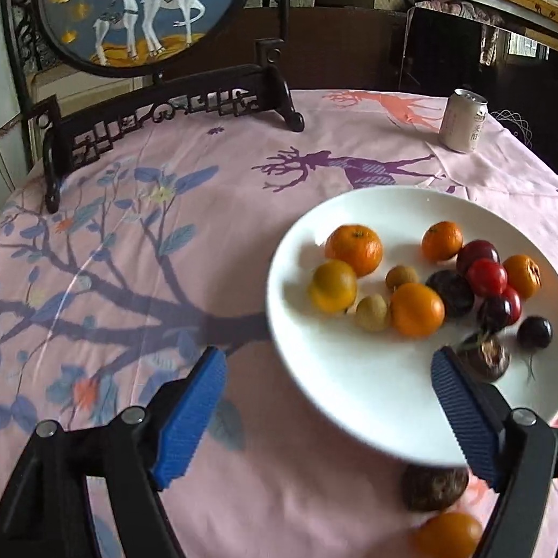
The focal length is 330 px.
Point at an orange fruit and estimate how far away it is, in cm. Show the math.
Location: (355, 245)
Edge pixels: (332, 232), (380, 262)
Apparent size = √((380 − 332)² + (262 − 232)²) = 57 px
Real size ≈ 4.4 cm
Depth = focal length × real size ÷ apparent size = 330 × 4.4 ÷ 57 = 25.5 cm
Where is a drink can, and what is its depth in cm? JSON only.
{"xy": [465, 112], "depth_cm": 41.5}
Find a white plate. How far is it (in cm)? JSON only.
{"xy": [370, 383], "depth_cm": 20.8}
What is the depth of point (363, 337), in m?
0.232
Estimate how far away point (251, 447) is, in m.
0.178
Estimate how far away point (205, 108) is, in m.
0.435
